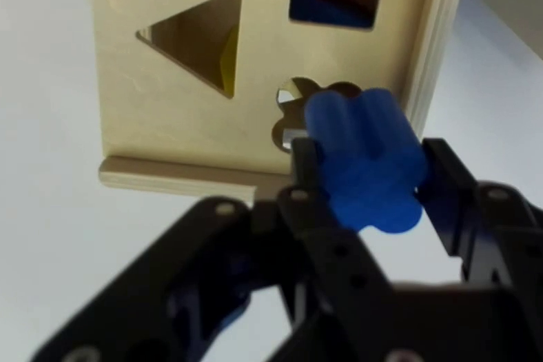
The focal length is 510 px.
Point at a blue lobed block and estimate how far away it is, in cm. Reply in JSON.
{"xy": [373, 161], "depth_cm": 15.0}
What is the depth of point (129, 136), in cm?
22.2
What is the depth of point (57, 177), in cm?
40.1
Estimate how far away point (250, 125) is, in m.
0.22
